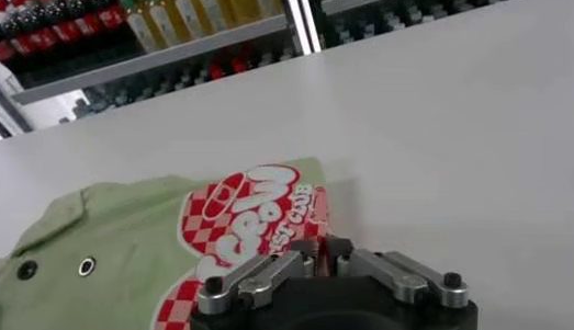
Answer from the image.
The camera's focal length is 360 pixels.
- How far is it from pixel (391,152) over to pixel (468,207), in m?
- 0.094 m
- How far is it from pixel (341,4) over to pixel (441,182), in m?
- 0.723 m
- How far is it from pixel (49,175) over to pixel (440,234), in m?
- 0.509 m
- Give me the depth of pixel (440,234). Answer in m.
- 0.244 m
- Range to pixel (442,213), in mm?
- 256 mm
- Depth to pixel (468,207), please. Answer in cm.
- 25.2 cm
